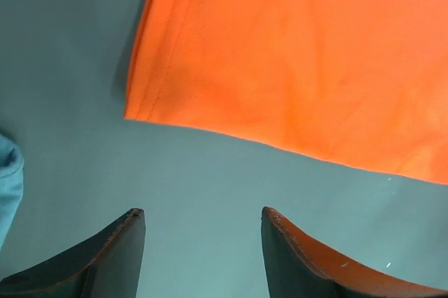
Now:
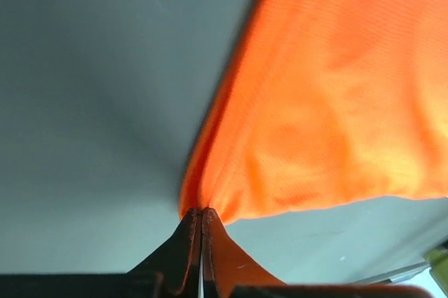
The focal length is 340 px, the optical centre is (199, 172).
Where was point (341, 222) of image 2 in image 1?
[364, 198]
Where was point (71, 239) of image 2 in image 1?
[109, 159]
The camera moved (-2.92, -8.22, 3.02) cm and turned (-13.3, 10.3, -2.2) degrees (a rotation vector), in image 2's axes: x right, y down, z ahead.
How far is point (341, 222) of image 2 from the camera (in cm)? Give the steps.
Match in image 1: (364, 198)
Lens distortion: small
Corrected for the turn = (364, 198) rotated by (13.3, -10.3, 2.2) degrees = (295, 124)
Parallax in y = 124 - 222 = -98 px
Pixels from centre = 124 - 172 = -48 px
Depth = (focal length × move down - pixels from centre × move ahead) / parallax = (340 × (-8.22) - (-48) × 3.02) / (-98) = (-2794.8 - (-144.96)) / (-98) = -2649.84 / (-98) = 27.0 cm
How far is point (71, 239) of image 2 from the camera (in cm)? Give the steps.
Match in image 1: (109, 159)
Lens distortion: small
Corrected for the turn = (109, 159) rotated by (13.3, -10.3, 2.2) degrees = (36, 69)
Parallax in y = 69 - 239 = -170 px
Pixels from centre = 69 - 172 = -103 px
Depth = (focal length × move down - pixels from centre × move ahead) / parallax = (340 × (-8.22) - (-103) × 3.02) / (-170) = (-2794.8 - (-311.06)) / (-170) = -2483.74 / (-170) = 14.6 cm
